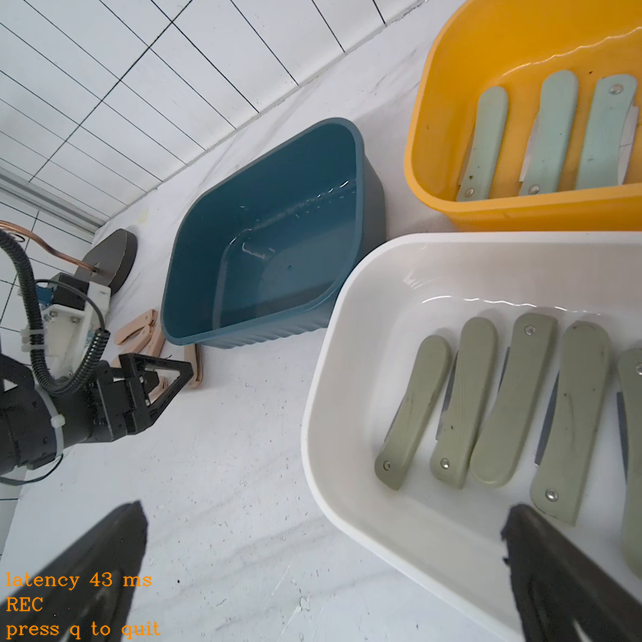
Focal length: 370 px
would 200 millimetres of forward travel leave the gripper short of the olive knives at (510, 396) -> no
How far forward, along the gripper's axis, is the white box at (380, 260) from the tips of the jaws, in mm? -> Close to 167 millimetres.
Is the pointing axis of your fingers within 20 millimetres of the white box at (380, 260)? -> no
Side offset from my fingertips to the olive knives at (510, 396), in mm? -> My estimate is 109 millimetres right.
